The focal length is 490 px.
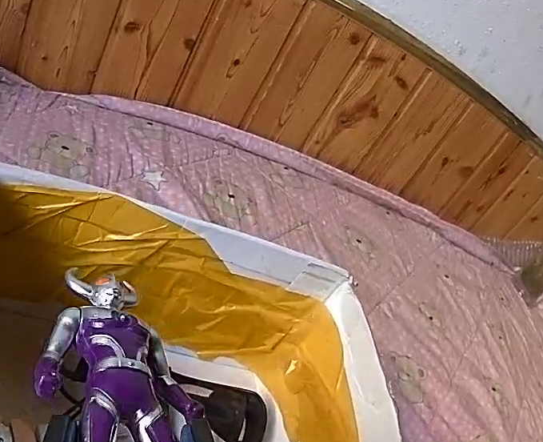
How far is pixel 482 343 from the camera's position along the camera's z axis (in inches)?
24.33

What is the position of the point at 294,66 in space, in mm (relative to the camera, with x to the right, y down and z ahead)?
(35, -183, 569)

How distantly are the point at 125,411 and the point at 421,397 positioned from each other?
419 millimetres

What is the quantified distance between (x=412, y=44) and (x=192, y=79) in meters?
0.278

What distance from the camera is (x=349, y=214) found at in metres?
0.642

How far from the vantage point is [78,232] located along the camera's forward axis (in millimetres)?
252

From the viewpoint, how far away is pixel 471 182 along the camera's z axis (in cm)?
74.7

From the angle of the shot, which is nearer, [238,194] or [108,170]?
[108,170]

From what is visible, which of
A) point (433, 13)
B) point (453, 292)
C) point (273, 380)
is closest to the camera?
point (273, 380)

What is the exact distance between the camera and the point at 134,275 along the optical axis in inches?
11.09

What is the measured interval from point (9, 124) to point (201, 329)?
0.932 feet

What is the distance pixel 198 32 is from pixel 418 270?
404mm

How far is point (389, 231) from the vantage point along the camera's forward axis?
0.676 metres

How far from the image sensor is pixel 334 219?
61.1 cm

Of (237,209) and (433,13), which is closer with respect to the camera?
(237,209)

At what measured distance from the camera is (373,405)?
9.91 inches

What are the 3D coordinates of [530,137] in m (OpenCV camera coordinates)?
(0.423, -0.145, 0.705)

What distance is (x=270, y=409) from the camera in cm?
33.4

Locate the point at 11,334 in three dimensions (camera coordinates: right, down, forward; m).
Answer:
(-0.161, 0.069, 0.270)

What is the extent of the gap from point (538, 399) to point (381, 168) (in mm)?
408

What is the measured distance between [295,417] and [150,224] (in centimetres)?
16.0

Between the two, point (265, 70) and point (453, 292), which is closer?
point (265, 70)

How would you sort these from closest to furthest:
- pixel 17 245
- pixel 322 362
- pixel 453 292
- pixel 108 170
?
pixel 17 245
pixel 322 362
pixel 108 170
pixel 453 292
